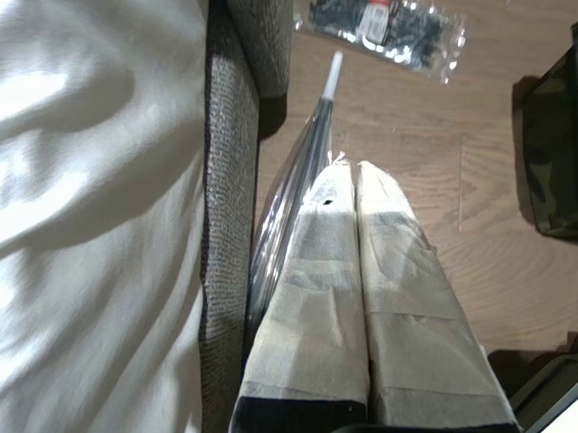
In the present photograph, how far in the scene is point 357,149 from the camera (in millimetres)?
694

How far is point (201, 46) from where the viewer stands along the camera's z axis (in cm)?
32.8

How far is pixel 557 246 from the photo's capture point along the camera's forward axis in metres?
0.663

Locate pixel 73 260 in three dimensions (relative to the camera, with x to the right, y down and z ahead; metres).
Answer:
(-0.071, 0.015, 0.174)

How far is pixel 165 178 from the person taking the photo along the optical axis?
0.263 metres

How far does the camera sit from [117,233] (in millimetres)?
206

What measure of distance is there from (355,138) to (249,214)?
0.220m

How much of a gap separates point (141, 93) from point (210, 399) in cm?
23.1

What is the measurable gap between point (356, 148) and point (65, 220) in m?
0.558

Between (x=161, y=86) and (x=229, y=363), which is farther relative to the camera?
(x=229, y=363)

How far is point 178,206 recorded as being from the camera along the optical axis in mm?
275

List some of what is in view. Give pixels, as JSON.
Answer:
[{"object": "clear plastic bag", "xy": [291, 185]}]

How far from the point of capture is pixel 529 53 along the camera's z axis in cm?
68.6

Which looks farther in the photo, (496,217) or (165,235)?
(496,217)

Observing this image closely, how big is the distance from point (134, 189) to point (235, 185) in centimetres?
20.9

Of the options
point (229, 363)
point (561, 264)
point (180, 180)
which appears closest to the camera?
point (180, 180)

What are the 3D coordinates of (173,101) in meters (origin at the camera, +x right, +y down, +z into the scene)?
(-0.060, -0.059, 0.268)

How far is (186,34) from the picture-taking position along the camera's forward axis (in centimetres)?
29.0
